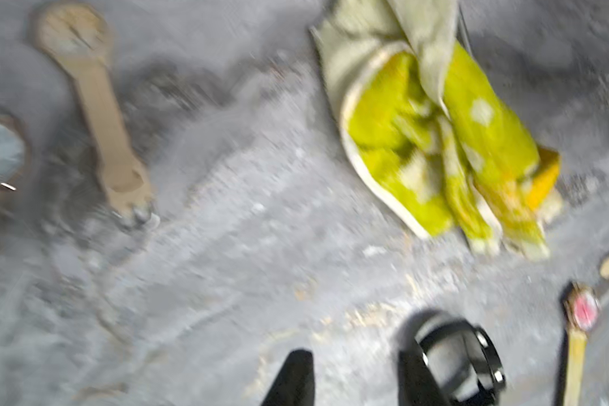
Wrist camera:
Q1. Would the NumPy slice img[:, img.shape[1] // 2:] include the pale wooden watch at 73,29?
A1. no

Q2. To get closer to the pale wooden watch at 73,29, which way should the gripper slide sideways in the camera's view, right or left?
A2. left

